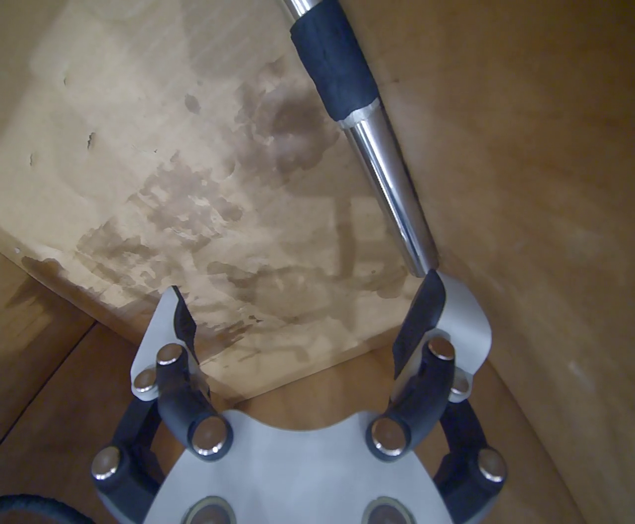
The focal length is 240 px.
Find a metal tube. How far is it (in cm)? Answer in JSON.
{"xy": [371, 137], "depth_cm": 9.9}
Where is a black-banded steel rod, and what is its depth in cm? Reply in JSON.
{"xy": [323, 35], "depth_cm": 7.8}
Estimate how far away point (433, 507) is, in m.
0.051
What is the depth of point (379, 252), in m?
0.144
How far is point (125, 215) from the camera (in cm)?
12.4
